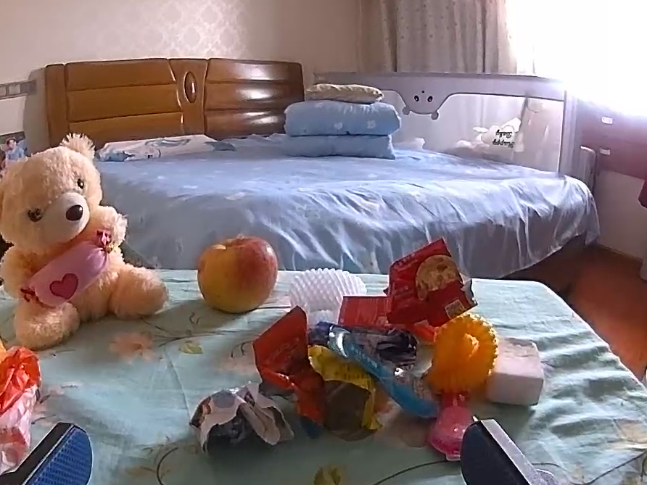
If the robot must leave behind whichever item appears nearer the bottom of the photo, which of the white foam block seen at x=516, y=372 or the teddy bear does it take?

The teddy bear

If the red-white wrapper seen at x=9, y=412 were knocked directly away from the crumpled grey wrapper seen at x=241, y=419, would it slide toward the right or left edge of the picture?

Left

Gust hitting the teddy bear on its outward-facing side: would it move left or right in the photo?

Right

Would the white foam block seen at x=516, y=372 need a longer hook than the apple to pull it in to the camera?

No

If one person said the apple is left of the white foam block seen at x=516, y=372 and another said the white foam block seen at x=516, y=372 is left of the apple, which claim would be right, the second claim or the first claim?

The first claim

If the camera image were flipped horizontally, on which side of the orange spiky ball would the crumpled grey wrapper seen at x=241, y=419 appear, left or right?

Right

